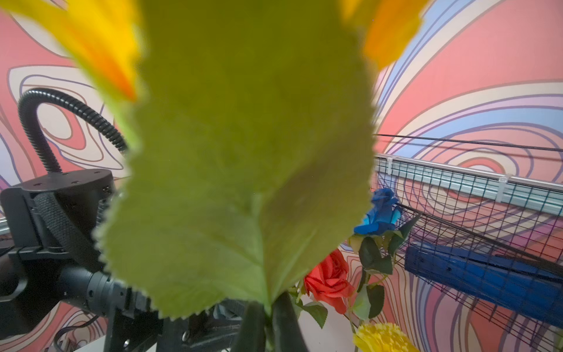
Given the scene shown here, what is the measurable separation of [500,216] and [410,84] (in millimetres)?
252

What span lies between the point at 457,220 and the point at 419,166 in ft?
0.372

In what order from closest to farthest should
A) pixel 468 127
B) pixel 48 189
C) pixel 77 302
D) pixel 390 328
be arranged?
1. pixel 48 189
2. pixel 77 302
3. pixel 390 328
4. pixel 468 127

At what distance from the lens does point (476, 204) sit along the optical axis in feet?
1.032

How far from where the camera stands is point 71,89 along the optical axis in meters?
0.466

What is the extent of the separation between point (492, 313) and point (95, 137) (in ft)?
2.976

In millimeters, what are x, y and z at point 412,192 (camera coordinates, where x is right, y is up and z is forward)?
(285, -32, 397)

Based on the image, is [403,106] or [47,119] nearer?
[403,106]

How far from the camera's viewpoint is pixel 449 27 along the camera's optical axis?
12.88 inches

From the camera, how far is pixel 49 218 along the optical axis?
0.155 meters

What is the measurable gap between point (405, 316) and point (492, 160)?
14.66 inches

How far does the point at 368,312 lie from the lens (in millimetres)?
215

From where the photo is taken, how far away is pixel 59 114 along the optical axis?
1.540 ft

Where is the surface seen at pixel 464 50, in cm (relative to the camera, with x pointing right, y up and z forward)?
(31.1, 18.9, 31.8)

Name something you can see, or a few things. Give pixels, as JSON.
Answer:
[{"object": "big serrated green leaf", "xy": [243, 167]}]

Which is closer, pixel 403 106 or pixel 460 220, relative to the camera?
pixel 460 220

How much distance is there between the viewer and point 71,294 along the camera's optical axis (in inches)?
7.11

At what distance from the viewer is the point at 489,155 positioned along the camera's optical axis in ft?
1.037
